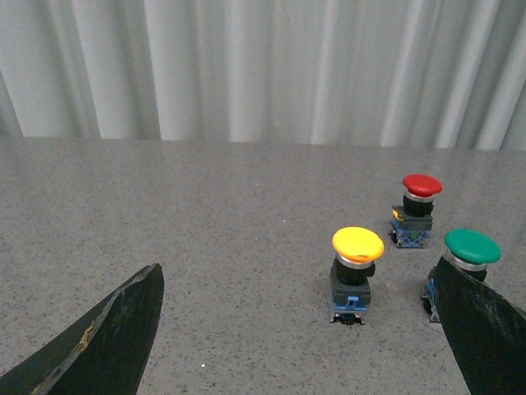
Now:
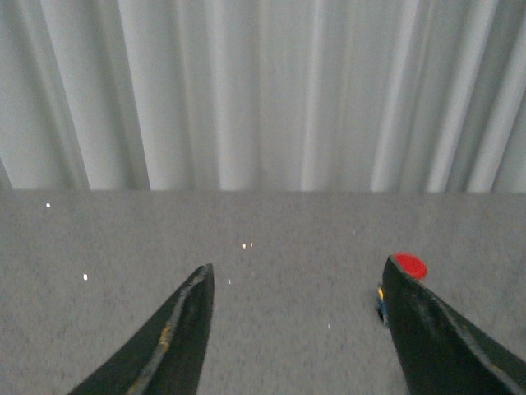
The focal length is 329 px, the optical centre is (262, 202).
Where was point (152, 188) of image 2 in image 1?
[162, 138]
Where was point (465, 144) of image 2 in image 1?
[476, 100]
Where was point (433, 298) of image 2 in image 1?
on the gripper
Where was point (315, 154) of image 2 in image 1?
[326, 105]
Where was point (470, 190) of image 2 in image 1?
[479, 147]
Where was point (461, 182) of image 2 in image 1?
[470, 140]
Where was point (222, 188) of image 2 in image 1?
[232, 139]
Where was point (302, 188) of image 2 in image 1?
[312, 141]
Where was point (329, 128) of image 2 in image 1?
[341, 79]
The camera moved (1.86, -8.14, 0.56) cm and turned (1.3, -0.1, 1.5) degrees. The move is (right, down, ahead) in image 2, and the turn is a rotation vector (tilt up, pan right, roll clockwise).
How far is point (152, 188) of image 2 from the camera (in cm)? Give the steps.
In image 1: (162, 138)
Lens distortion: small
With the camera's turn undone = (162, 138) rotated by (-1.3, 0.1, -1.5) degrees = (161, 148)
Parallax in y = 148 - 188 = -40 px
Pixels from centre = 148 - 202 = -54 px
Depth = (focal length · move down - pixels from centre · move ahead) / parallax = (329 · (-8.14) - (-54) · 0.56) / (-40) = (-2678.06 - (-30.24)) / (-40) = -2647.82 / (-40) = 66.2 cm
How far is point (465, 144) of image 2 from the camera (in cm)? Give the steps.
In image 1: (476, 100)
Lens distortion: small
With the camera's turn undone = (476, 100) rotated by (-1.3, 0.1, -1.5) degrees = (473, 102)
Parallax in y = 102 - 144 = -42 px
Pixels from centre = 102 - 202 = -100 px
Depth = (focal length · move down - pixels from centre · move ahead) / parallax = (329 · (-8.14) - (-100) · 0.56) / (-42) = (-2678.06 - (-56)) / (-42) = -2622.06 / (-42) = 62.4 cm
